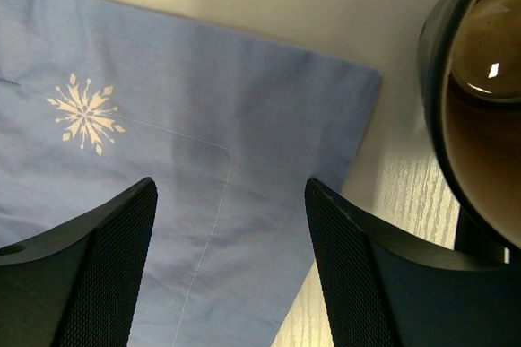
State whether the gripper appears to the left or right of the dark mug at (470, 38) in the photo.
left
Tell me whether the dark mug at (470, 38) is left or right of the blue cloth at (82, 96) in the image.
right
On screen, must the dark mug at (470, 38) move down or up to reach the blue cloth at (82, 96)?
down
